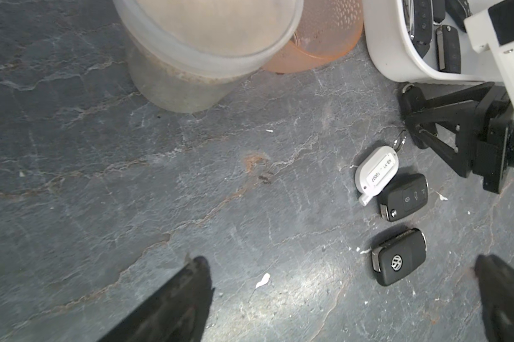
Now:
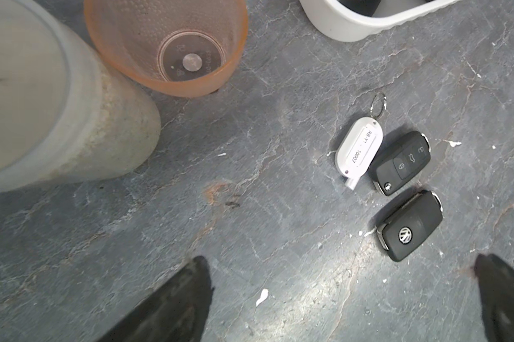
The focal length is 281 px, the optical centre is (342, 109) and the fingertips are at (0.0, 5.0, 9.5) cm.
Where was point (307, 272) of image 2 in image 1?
[307, 270]
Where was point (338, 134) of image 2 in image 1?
[362, 153]
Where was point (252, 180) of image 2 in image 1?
[287, 164]
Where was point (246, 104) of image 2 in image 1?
[301, 95]
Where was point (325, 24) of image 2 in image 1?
[383, 57]
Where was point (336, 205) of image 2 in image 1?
[345, 215]
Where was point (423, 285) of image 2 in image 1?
[394, 318]
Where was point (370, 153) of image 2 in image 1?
[386, 179]
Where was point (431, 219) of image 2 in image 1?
[419, 256]
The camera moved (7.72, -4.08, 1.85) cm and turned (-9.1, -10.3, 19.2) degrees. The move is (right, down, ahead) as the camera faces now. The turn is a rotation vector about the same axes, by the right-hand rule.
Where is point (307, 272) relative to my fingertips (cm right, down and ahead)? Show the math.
Match in image 1: (307, 270)
Lens distortion: small
Corrected for the turn = (307, 270) rotated by (9.1, 10.3, -19.2) degrees = (402, 211)
Parallax in x = 402 - 307 = 95 px
Pixels from centre = 402 - 342 = 60 px
Depth = (focal length * move right - pixels from centre * move ahead) / parallax = (281 * 7.72 - 60 * 1.85) / 95 = (2169.32 - 111) / 95 = 2058.32 / 95 = 21.7 cm
Right of the camera ~ -2.7 cm
Down from the camera ~ 11.8 cm
From the fingertips = (right, down, depth) - fingertips = (-2.7, 11.8, 21.7) - (0.0, 5.0, 9.5) = (-2.7, 6.8, 12.2) cm
Between the fingers? no
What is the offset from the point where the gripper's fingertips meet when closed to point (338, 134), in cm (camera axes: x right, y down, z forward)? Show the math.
Match in image 1: (362, 153)
Lens distortion: small
Corrected for the turn = (362, 153) rotated by (9.1, 10.3, -19.2) degrees = (419, 92)
Parallax in x = 419 - 338 = 81 px
Pixels from centre = 419 - 342 = 77 px
Depth = (focal length * move right - pixels from centre * move ahead) / parallax = (281 * 7.72 - 77 * 1.85) / 81 = (2169.32 - 142.45) / 81 = 2026.87 / 81 = 25.0 cm
Right of the camera = (x - centre x) * depth / focal length = (338 - 342) * 25.0 / 281 = -0.4 cm
Down from the camera = (y - centre y) * depth / focal length = (134 - 109) * 25.0 / 281 = 2.2 cm
From the fingertips = (right, down, depth) - fingertips = (-0.4, 2.2, 25.0) - (0.0, 5.0, 9.5) = (-0.4, -2.8, 15.5) cm
Between the fingers? no
